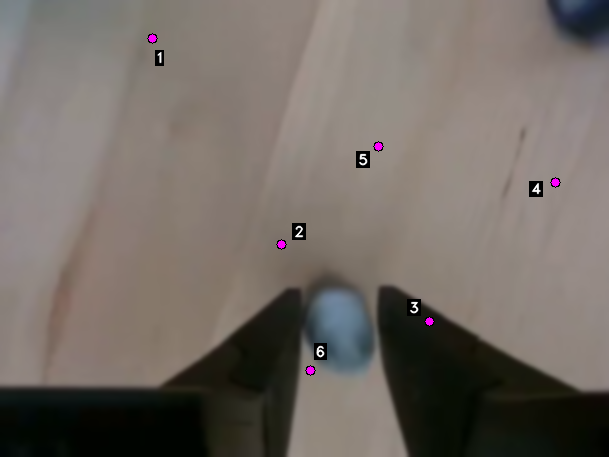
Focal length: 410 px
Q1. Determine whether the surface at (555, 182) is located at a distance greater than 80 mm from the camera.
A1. yes

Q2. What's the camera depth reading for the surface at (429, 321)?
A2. approximately 83 mm

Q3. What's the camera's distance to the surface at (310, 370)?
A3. approximately 131 mm

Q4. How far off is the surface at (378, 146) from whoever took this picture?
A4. approximately 127 mm

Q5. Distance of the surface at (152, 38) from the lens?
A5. approximately 123 mm

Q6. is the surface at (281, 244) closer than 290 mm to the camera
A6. yes

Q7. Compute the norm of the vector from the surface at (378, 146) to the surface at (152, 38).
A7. approximately 75 mm

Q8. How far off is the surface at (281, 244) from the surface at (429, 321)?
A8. approximately 57 mm

